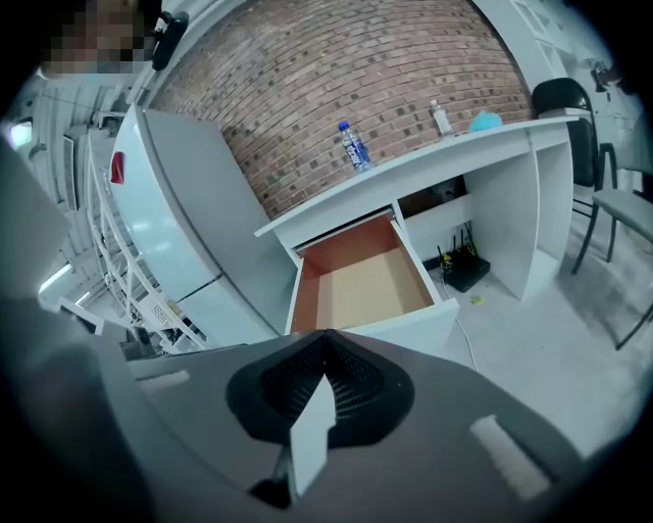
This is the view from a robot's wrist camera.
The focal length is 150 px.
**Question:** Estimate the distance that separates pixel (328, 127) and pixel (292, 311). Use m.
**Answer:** Straight-line distance, pixel (328, 127) to pixel (292, 311): 0.866 m.

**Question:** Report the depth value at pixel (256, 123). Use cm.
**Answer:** In this image, the depth of pixel (256, 123) is roughly 68.3 cm.

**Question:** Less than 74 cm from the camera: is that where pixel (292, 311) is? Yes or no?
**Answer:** Yes

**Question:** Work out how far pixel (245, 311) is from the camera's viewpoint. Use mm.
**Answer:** The z-distance from the camera to pixel (245, 311) is 513 mm.

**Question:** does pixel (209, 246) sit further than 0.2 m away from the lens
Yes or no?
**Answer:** Yes

